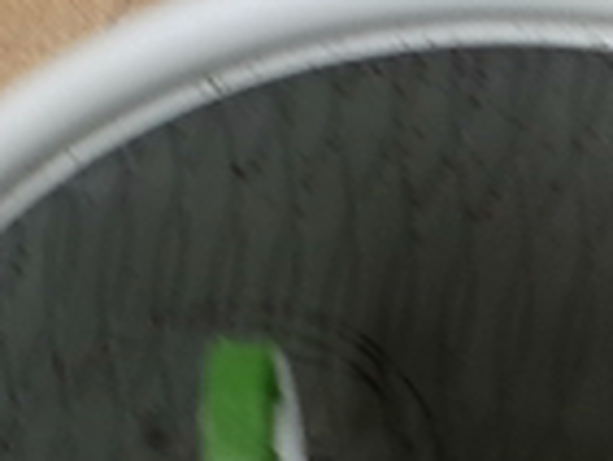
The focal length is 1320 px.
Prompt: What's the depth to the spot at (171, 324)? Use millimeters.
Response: The camera is 233 mm from the spot at (171, 324).

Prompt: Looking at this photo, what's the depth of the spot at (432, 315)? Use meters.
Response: Estimated at 0.228 m.

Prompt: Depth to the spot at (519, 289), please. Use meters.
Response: 0.226 m from the camera.

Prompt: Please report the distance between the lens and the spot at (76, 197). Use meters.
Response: I'd say 0.232 m.

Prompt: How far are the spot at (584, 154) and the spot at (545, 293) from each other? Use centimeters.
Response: About 2.4 cm apart.

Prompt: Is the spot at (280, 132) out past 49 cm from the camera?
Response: nope

